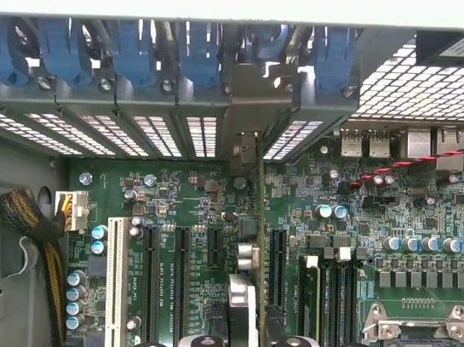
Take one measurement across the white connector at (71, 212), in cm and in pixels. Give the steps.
Real span: about 2.3 cm
Edge pixels: (71, 191), (71, 230)
Apparent span = 230 - 191 = 39 px
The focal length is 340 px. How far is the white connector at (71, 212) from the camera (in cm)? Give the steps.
Depth = focal length * real span / apparent span = 340 * 2.3 / 39 = 20.1 cm
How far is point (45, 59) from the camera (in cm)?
9.9
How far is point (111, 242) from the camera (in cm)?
20.5
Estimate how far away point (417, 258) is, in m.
0.222
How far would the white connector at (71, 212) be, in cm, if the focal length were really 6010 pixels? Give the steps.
Depth = focal length * real span / apparent span = 6010 * 2.3 / 39 = 354.4 cm
